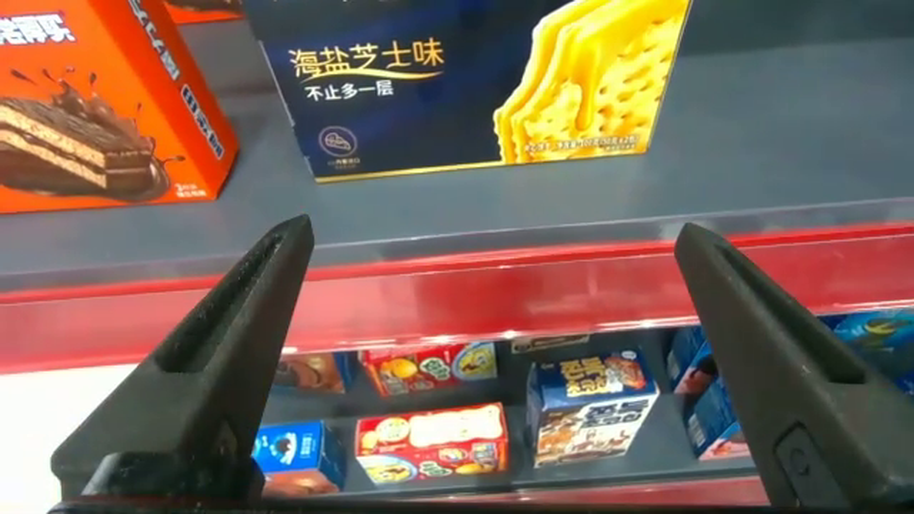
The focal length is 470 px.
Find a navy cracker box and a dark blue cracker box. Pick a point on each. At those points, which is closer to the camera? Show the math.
Navy cracker box: at (430, 84), depth ≈ 24.0 cm
Dark blue cracker box: at (591, 393), depth ≈ 44.7 cm
Compare the depths: 24.0 < 44.7
Answer: navy cracker box
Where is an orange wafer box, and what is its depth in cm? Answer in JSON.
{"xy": [119, 137], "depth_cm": 24.5}
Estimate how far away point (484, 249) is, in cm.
24.9
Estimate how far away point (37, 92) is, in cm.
22.3
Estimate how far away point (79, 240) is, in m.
0.261
